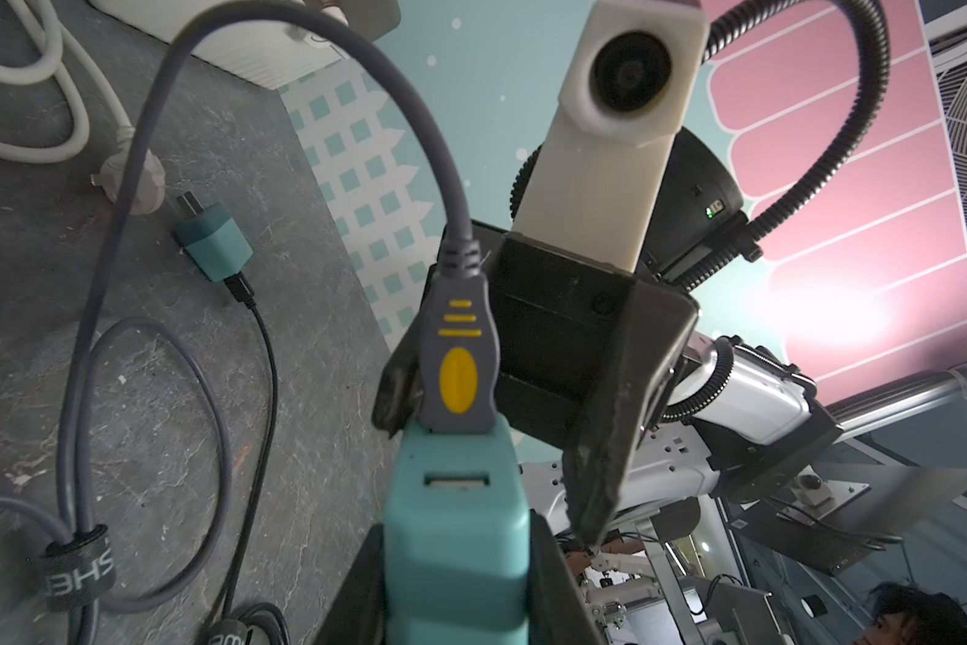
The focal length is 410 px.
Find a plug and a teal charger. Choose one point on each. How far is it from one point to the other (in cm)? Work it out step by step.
Plug: at (207, 235), depth ~ 30.2 cm
Teal charger: at (476, 577), depth ~ 6.9 cm
Difference across the image ~ 20.7 cm
Depth difference = 30.2 - 6.9 = 23.3 cm
Straight-line distance = sqrt(difference across the image**2 + depth difference**2) = sqrt(20.7**2 + 23.3**2) = 31.2 cm
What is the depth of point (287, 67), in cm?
52.1
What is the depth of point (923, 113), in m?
0.617
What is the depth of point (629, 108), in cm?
12.9
